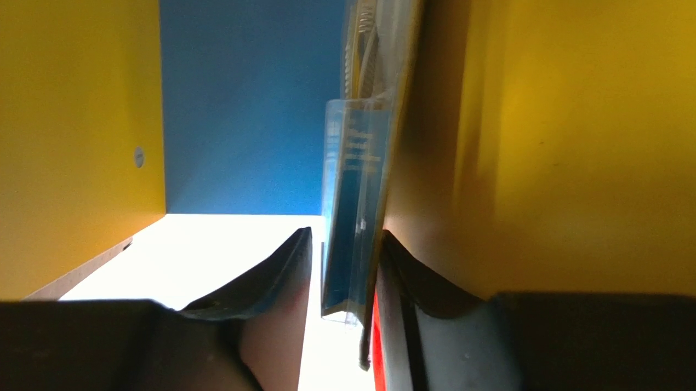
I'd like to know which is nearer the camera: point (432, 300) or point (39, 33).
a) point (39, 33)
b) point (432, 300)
b

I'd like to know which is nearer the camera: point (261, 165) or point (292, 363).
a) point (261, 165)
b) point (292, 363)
b

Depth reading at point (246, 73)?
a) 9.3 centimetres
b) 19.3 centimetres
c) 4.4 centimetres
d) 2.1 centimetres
b

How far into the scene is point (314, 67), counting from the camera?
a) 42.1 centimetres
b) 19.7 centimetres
b

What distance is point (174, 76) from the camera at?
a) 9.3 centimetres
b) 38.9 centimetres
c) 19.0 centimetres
c

